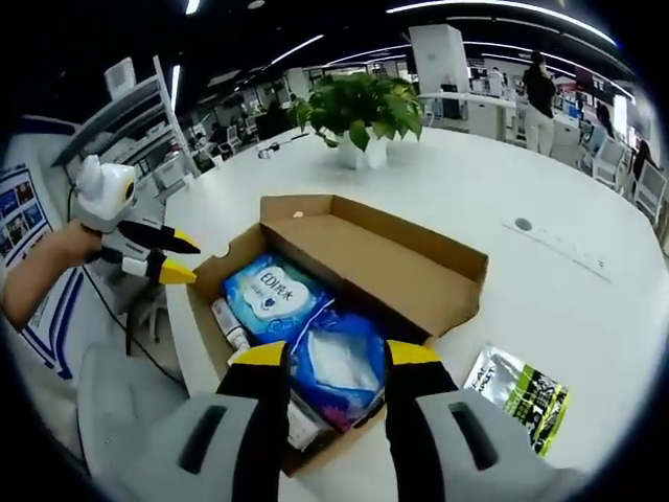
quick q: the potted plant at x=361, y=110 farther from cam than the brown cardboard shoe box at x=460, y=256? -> yes
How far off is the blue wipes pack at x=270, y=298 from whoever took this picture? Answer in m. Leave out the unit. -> 0.270
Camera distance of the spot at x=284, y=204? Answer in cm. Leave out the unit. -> 35.5
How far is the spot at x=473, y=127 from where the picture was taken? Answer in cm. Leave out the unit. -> 216.9
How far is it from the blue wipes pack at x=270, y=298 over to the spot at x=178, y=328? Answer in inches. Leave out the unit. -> 9.0
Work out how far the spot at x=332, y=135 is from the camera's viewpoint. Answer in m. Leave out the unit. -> 0.545
